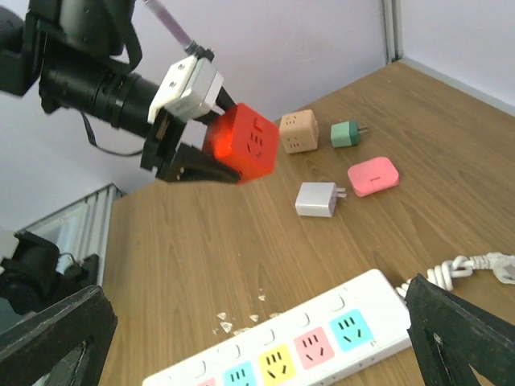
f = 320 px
Q1. Were the two exactly the same model, which would appear tinier in this gripper's view, the white charger at pixel x=317, y=197 or the red plug cube at pixel x=242, y=138?
A1. The white charger

Q2. If y coordinates were measured upward from the bottom edge of the photo, which of the red plug cube at pixel x=242, y=138 or the white charger at pixel x=317, y=197 would have the larger y?
A2. The red plug cube

